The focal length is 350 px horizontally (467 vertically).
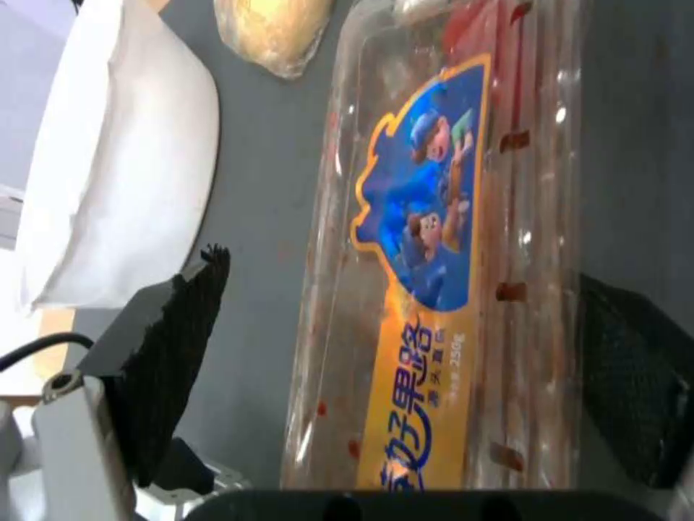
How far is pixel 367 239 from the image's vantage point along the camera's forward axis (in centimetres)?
14.3

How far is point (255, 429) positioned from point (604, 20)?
237 millimetres

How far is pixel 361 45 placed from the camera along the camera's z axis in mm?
171

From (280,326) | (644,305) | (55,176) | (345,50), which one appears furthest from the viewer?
(55,176)

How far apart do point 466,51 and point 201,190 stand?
0.228 metres

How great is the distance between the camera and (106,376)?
0.071 m

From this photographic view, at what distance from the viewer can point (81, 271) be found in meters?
0.246

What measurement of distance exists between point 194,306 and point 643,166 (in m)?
0.148

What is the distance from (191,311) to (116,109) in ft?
0.598

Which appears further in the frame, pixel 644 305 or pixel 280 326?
pixel 280 326

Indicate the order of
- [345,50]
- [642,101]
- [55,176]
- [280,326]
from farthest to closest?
[55,176], [280,326], [345,50], [642,101]

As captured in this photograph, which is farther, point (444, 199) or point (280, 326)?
point (280, 326)

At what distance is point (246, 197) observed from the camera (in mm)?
278

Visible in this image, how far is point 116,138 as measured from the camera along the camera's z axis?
0.226 metres

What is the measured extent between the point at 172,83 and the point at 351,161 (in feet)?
0.596

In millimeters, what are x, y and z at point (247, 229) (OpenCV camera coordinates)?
(-78, -18, 270)

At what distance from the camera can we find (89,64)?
1.115ft

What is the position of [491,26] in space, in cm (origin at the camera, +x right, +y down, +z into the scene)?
(5.2, -6.4, 12.8)

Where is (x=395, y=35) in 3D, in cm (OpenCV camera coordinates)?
(2.2, -7.8, 16.2)

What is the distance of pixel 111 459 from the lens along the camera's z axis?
64mm

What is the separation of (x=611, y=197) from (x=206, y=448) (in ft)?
0.884

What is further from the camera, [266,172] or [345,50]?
[266,172]

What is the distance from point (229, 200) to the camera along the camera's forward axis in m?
0.292
